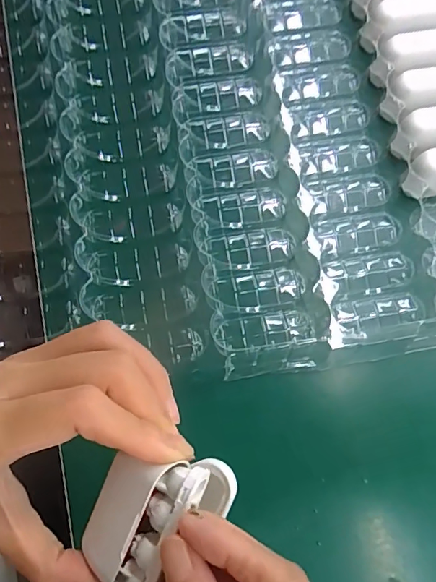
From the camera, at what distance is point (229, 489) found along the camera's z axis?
0.181 metres

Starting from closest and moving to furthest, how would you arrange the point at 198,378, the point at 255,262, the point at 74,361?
1. the point at 74,361
2. the point at 198,378
3. the point at 255,262

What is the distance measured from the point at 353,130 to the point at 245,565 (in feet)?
1.045

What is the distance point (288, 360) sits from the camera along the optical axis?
29.9 cm

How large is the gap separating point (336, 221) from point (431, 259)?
0.070 metres

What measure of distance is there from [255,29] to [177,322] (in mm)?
242

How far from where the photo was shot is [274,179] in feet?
1.161

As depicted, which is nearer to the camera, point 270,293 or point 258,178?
point 270,293

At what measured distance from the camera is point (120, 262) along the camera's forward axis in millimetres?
322

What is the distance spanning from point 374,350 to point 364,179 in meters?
0.128

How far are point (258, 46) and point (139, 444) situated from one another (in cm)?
33.5

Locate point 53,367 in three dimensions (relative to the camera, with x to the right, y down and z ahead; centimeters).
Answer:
(-6.5, 3.2, 17.8)

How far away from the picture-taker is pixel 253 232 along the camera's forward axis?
13.23 inches

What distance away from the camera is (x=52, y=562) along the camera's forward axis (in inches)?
6.79

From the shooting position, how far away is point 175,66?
14.58 inches

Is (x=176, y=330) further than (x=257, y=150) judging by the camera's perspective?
No

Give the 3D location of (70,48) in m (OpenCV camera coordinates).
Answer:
(-0.110, -0.172, 0.383)

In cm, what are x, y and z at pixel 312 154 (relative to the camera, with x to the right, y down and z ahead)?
(6.8, -9.2, 36.0)

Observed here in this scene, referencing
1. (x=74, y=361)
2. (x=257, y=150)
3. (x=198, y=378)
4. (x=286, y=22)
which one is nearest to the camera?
(x=74, y=361)

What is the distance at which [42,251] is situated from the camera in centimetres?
31.6

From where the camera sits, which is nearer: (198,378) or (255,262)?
(198,378)

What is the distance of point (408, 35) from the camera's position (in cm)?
37.3

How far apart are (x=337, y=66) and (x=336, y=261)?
6.28 inches
